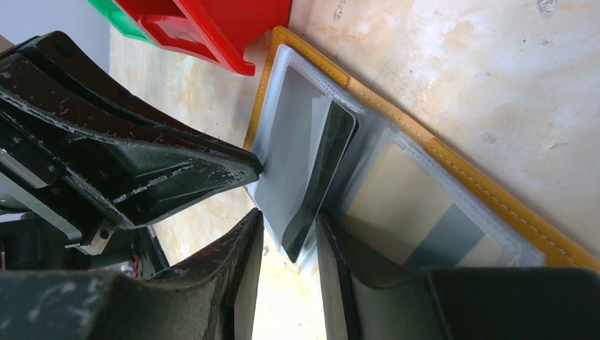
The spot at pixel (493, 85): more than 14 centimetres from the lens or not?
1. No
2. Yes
1
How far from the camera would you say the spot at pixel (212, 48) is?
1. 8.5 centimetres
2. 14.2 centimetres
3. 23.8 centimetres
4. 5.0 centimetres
2
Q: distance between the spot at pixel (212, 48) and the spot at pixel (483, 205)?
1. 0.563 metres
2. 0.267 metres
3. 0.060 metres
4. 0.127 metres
4
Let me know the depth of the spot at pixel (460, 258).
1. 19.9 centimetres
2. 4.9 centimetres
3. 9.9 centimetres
3
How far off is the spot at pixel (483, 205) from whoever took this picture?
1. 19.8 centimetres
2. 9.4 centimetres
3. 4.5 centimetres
2
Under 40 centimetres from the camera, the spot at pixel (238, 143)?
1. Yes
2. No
1
